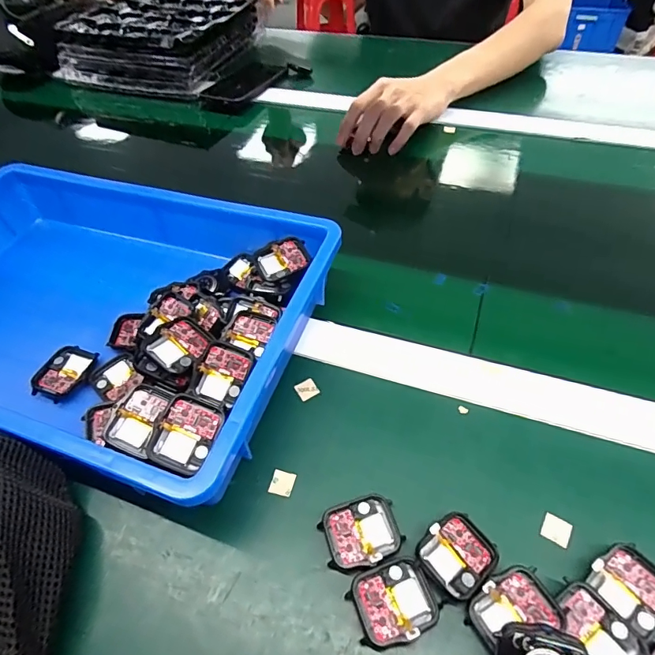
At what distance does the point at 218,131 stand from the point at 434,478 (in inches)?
26.84

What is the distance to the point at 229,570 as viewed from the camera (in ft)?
0.894

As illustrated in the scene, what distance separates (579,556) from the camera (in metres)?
0.265

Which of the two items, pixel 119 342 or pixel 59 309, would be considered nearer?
pixel 119 342

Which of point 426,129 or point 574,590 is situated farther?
point 426,129

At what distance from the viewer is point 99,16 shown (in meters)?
0.757

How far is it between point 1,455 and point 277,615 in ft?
0.621

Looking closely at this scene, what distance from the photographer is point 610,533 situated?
273 millimetres

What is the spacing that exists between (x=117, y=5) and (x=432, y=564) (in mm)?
1012

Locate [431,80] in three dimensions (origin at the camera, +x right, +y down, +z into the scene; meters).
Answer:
(0.139, -0.331, 0.595)

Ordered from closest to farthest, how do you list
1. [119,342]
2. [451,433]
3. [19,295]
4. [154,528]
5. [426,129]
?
[154,528] < [451,433] < [119,342] < [19,295] < [426,129]

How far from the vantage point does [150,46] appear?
68.8 centimetres

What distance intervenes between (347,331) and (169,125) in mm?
579

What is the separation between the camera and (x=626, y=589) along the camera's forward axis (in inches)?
9.81

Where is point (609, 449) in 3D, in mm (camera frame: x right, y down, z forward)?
(191, 83, 301)

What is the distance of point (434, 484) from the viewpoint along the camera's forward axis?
30.2 cm

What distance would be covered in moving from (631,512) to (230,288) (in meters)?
0.339

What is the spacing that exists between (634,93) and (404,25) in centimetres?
53.4

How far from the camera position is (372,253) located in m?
1.198

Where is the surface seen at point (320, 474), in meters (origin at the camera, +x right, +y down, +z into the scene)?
(-0.005, 0.103, 0.310)

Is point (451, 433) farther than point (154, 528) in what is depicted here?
Yes

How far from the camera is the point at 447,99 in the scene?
61.3 centimetres

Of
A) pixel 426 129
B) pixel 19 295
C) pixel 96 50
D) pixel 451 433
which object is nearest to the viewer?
pixel 451 433
